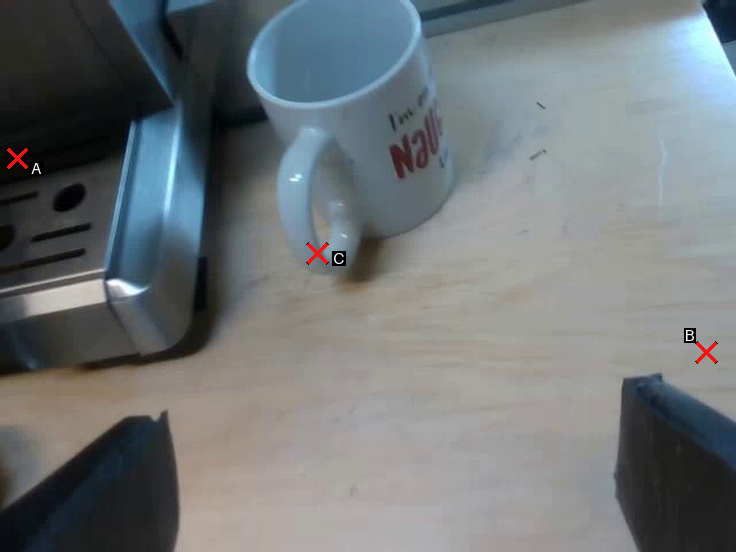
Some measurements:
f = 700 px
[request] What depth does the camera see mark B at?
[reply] Approximately 29.2 centimetres.
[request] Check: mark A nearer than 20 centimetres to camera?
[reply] No.
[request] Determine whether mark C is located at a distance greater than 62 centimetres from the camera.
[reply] No.
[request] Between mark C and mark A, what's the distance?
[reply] About 19.4 centimetres, straight-line.
